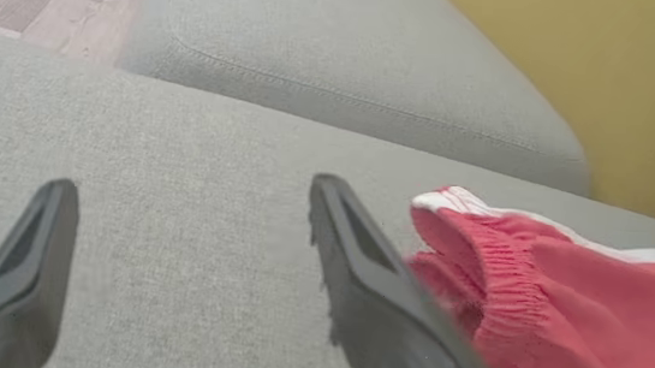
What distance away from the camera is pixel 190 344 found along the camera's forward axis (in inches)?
9.42

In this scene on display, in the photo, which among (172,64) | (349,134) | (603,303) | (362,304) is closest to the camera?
(362,304)

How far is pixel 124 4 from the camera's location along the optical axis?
4.820 feet

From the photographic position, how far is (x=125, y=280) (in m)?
0.251

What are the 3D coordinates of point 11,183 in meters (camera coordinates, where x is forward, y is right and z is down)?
(0.268, -0.156, 0.001)

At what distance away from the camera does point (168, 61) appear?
60.1 cm

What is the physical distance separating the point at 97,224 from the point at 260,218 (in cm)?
9.1

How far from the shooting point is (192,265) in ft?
0.901

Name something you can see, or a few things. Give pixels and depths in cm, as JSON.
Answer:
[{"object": "garment", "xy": [647, 361], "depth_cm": 29.8}, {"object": "grey sofa seat", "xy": [309, 23], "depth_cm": 69.7}]

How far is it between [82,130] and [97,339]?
6.05 inches

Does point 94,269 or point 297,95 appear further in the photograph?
point 297,95

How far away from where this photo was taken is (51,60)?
40.3cm

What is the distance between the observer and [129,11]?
4.716 feet

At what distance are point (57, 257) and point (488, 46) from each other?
961mm

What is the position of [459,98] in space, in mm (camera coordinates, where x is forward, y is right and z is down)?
(718, 146, -100)

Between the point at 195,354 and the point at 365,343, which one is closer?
the point at 365,343

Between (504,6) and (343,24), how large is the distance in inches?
19.89

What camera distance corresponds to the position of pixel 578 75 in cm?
89.5
